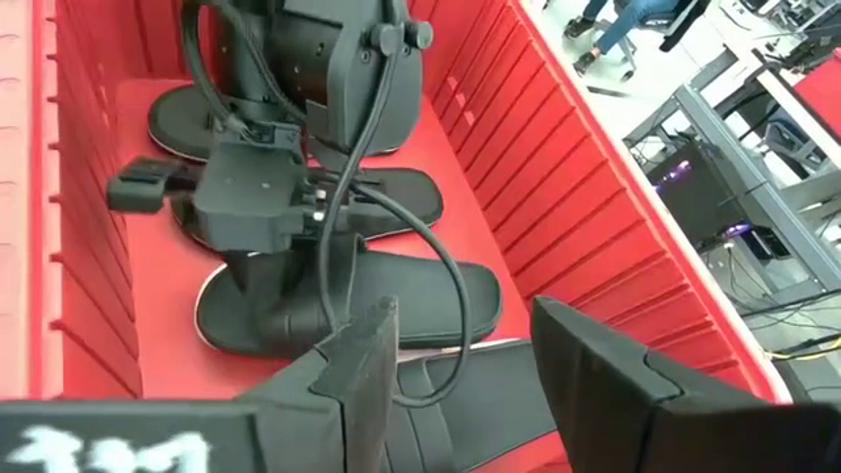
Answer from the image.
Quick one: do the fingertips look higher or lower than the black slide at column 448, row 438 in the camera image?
In the camera image, the fingertips appear higher than the black slide at column 448, row 438.
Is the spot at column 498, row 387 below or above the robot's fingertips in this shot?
In the shot, the spot at column 498, row 387 is below the robot's fingertips.
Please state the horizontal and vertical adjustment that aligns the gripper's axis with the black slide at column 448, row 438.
Move 0.008 meters to the right and 0.179 meters down.
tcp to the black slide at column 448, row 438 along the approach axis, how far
0.134 meters or so.
